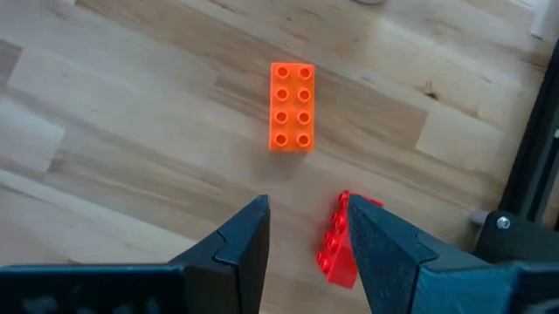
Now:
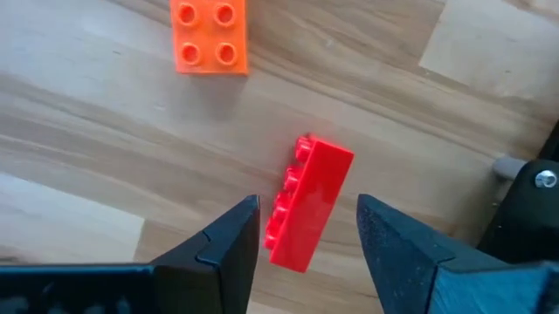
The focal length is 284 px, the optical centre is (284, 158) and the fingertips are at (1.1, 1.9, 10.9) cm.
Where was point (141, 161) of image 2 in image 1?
[228, 209]
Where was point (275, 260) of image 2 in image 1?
[330, 280]
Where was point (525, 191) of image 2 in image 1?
[491, 232]
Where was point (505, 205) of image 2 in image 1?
[479, 244]
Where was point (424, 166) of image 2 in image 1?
[423, 215]
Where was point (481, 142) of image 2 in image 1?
[459, 199]
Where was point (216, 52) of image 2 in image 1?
[297, 139]
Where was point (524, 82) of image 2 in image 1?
[481, 160]
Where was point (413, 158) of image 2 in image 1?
[416, 210]
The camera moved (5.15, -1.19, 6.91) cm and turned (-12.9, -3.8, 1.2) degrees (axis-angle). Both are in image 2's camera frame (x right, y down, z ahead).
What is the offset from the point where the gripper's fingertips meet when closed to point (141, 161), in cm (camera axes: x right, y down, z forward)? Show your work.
Same point in image 1: (228, 209)
Lens distortion: small
Corrected for the turn = (228, 209) rotated by (12.9, 3.8, -1.2) degrees = (248, 145)
Parallax in x = 248 - 141 = 107 px
Pixels from centre = 248 - 284 = -36 px
Depth = (focal length * move right - pixels from centre * move ahead) / parallax = (284 * 5.15 - (-36) * 6.91) / 107 = (1462.6 - (-248.76)) / 107 = 1711.36 / 107 = 16.0 cm
Right of the camera = (x - centre x) * depth / focal length = (141 - 284) * 16.0 / 284 = -8.1 cm
Down from the camera = (y - centre y) * depth / focal length = (161 - 158) * 16.0 / 284 = 0.2 cm
From the fingertips = (right, down, depth) - fingertips = (-8.1, 0.2, 16.0) - (1.1, 1.9, 10.9) = (-9.2, -1.7, 5.1) cm
Is that point where the fingertips would close? no
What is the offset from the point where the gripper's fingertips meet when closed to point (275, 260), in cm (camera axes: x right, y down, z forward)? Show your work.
Same point in image 1: (330, 280)
Lens distortion: small
Corrected for the turn = (330, 280) rotated by (12.9, 3.8, -1.2) degrees = (348, 210)
Parallax in x = 348 - 275 = 73 px
Pixels from centre = 348 - 284 = 64 px
Depth = (focal length * move right - pixels from centre * move ahead) / parallax = (284 * 5.15 - 64 * 6.91) / 73 = (1462.6 - 442.24) / 73 = 1020.36 / 73 = 14.0 cm
Right of the camera = (x - centre x) * depth / focal length = (275 - 284) * 14.0 / 284 = -0.4 cm
Down from the camera = (y - centre y) * depth / focal length = (260 - 158) * 14.0 / 284 = 5.0 cm
From the fingertips = (right, down, depth) - fingertips = (-0.4, 5.0, 14.0) - (1.1, 1.9, 10.9) = (-1.5, 3.1, 3.1) cm
Is that point where the fingertips would close? no
